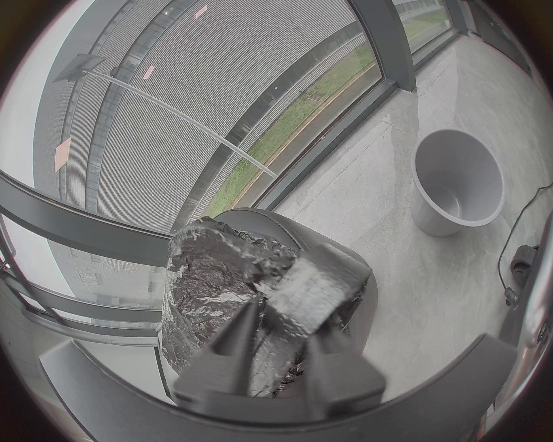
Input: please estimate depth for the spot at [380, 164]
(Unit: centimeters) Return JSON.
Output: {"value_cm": 48.5}
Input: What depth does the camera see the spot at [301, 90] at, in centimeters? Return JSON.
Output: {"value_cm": 49.8}
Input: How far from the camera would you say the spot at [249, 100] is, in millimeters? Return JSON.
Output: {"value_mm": 472}
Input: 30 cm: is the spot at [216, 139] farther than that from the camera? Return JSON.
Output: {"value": true}
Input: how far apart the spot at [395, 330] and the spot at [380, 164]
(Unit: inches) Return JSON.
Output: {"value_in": 23.2}
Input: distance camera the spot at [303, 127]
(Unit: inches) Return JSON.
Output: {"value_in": 24.1}
